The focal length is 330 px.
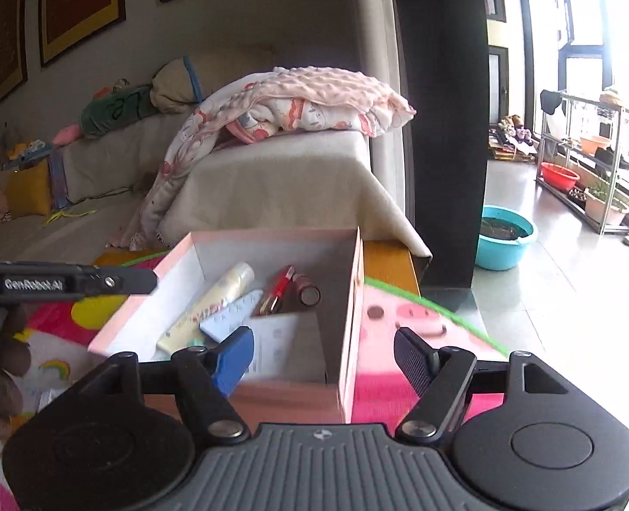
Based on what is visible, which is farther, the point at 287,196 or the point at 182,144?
the point at 182,144

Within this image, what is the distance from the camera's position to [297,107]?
441mm

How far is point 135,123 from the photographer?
3.400 ft

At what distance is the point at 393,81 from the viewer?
66.3 centimetres

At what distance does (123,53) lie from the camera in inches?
42.58

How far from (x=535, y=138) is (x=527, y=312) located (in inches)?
100.15

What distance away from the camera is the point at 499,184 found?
2132 mm

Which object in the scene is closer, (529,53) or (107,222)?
(107,222)

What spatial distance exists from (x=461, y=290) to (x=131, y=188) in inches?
52.37

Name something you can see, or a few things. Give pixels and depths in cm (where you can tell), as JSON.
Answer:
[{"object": "white card", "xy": [283, 341], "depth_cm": 26.0}, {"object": "dark red dropper bottle", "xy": [307, 295], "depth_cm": 32.9}, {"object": "blue basin", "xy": [504, 236]}, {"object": "red lighter", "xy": [277, 291], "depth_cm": 33.3}, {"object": "pink box", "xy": [353, 310]}, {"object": "blister pack", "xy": [231, 315], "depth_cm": 30.6}]

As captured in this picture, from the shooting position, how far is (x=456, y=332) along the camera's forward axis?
286mm

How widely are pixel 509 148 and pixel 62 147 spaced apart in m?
3.42

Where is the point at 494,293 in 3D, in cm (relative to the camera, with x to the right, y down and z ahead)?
(70.1, 14.8, 113.5)

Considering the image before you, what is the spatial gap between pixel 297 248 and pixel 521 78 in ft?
12.19

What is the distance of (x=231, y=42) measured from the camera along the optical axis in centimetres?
103.3

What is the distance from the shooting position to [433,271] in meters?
1.12

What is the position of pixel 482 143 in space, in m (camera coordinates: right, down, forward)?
(0.509, -0.341, 0.858)
